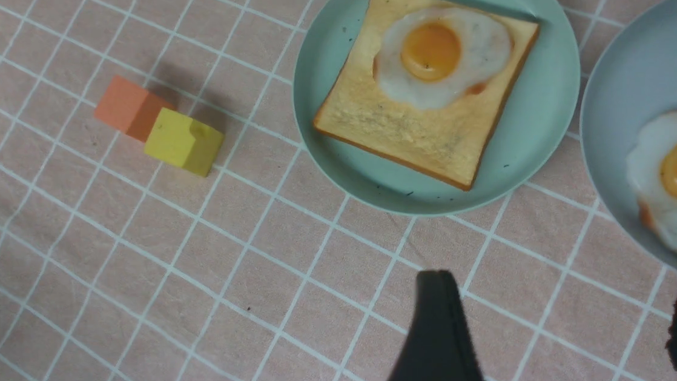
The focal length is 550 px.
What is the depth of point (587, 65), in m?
0.357
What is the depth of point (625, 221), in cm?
32.0
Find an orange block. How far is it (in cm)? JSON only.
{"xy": [129, 107], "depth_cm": 39.3}
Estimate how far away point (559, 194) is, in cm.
34.4
